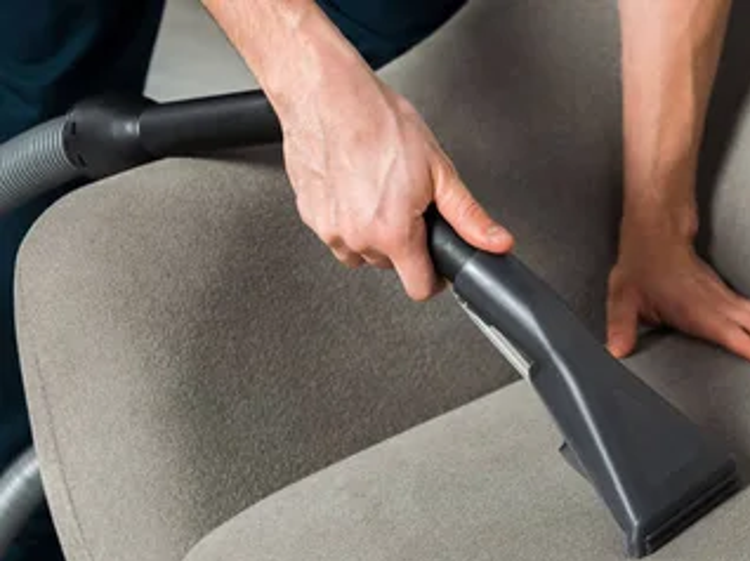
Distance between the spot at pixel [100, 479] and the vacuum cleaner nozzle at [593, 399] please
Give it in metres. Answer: 0.26 meters
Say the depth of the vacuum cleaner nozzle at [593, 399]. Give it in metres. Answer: 1.44 meters
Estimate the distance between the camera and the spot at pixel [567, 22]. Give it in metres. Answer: 1.70 meters
